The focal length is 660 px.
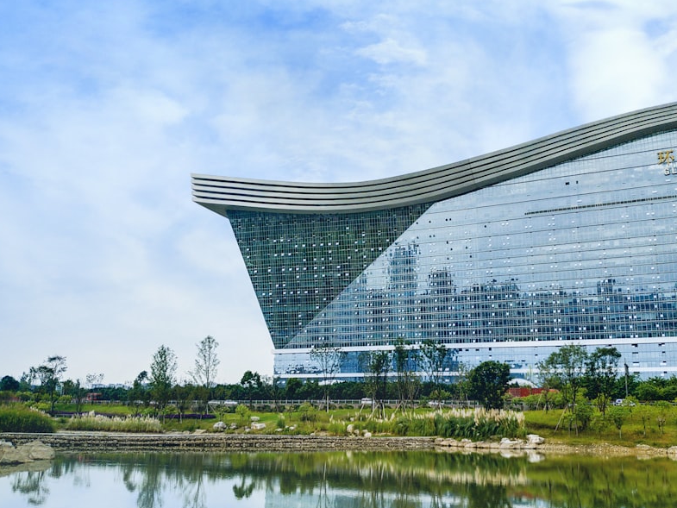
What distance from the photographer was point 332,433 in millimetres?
56721

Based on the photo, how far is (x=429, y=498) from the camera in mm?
24081

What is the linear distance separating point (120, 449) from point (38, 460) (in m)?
9.62

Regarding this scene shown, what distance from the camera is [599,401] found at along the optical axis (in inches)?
2231

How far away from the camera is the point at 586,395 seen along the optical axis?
61.9 meters

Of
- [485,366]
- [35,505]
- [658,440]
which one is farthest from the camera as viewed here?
[485,366]

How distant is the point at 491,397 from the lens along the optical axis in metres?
68.8

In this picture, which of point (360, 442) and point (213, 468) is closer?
point (213, 468)

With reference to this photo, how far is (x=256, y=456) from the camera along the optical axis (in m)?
42.9

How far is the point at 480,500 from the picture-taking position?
23.3 m

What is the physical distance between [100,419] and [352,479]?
36338 millimetres

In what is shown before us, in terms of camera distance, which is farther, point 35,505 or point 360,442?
point 360,442

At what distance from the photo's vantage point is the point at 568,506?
858 inches

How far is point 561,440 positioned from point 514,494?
27.7 metres

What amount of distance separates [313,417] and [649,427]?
30.8m

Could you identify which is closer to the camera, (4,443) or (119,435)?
(4,443)

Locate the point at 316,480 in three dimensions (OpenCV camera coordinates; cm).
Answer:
(-96, 1019, 2965)

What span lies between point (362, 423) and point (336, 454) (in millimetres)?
14058

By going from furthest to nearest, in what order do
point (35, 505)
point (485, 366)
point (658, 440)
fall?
point (485, 366) > point (658, 440) > point (35, 505)

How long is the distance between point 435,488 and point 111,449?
94.8 ft

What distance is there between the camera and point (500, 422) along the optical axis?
5258 centimetres

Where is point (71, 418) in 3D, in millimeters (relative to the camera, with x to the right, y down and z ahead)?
(-24524, 15174, 61725)

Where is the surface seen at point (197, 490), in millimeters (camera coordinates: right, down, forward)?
(-5680, 9585, 26952)
